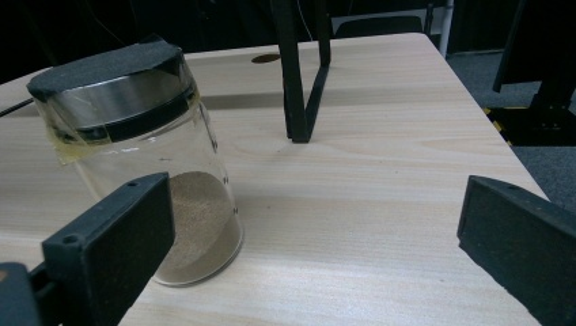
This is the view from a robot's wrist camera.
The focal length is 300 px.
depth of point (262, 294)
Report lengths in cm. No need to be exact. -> 14 centimetres.
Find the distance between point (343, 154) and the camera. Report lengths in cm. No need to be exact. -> 23 centimetres.
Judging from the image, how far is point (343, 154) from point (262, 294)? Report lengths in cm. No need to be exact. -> 12 centimetres.
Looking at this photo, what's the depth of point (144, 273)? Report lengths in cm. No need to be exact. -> 7 centimetres.
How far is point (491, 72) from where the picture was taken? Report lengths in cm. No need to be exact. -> 176 centimetres.
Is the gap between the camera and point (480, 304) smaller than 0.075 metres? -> Nope.
